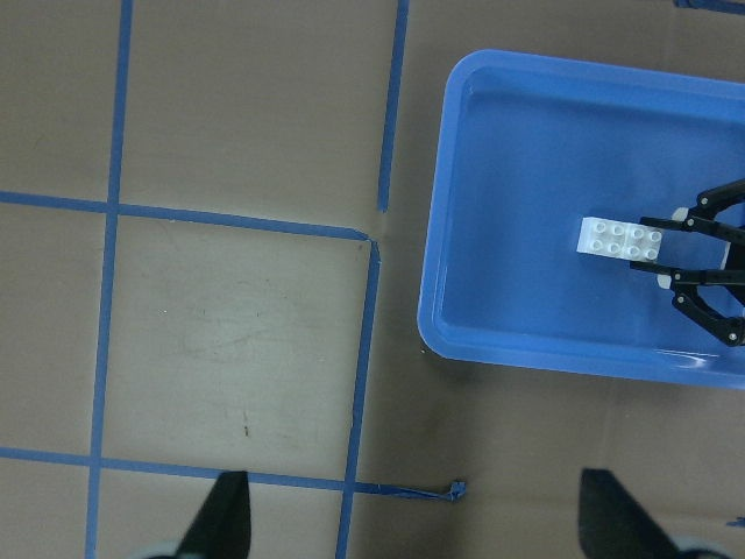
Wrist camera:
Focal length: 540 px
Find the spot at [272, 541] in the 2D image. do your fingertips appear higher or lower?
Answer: higher
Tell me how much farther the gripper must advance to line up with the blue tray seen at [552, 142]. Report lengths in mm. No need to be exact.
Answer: around 347 millimetres
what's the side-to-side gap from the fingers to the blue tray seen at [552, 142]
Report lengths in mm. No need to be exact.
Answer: 149 millimetres to the right
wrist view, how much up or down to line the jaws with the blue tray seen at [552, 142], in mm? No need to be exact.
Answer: 148 millimetres up
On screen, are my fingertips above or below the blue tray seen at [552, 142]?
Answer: below
